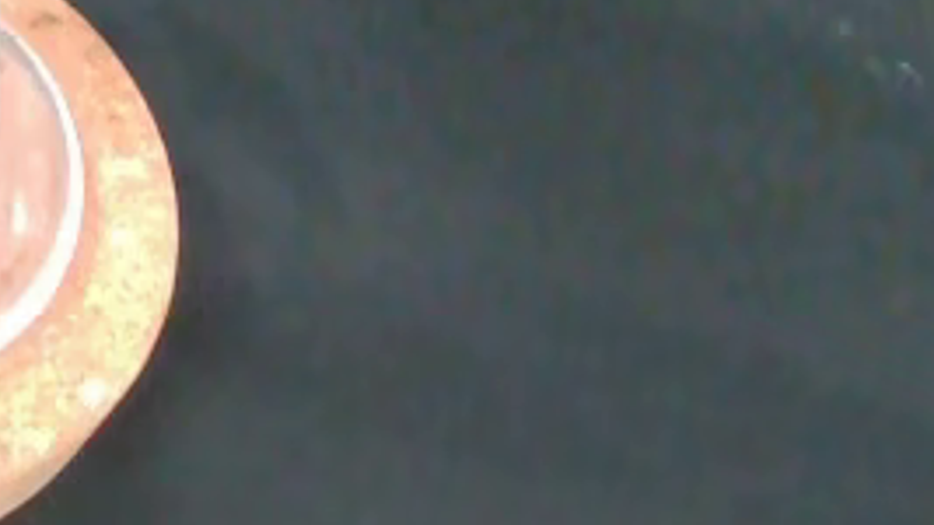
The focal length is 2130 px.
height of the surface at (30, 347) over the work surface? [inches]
It's 1.2 in up.

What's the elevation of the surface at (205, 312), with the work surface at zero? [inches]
Its height is 0.0 in.

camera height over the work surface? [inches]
The camera is at 10.8 in.

